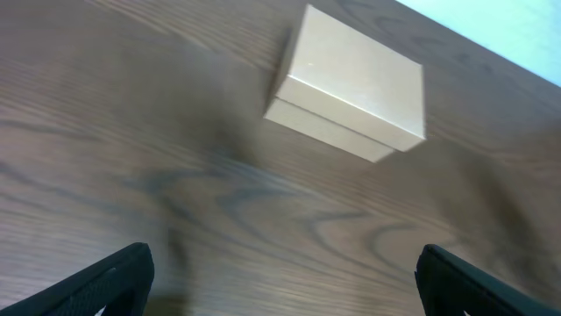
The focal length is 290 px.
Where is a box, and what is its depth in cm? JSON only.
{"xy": [347, 87], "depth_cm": 34.5}
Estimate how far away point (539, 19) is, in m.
0.67
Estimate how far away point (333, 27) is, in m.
0.38
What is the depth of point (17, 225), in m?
0.27
